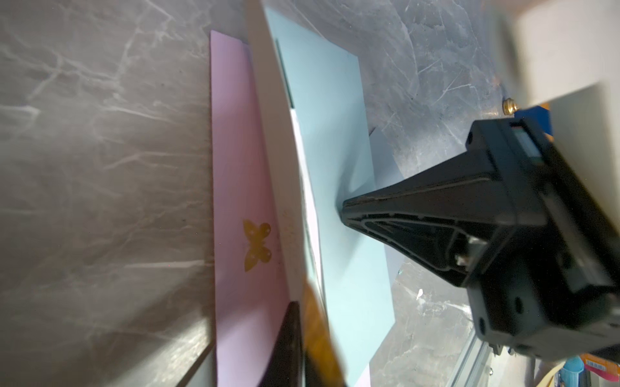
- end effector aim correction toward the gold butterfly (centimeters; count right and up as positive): [-2.7, 1.0]
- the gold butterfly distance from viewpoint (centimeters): 12.6
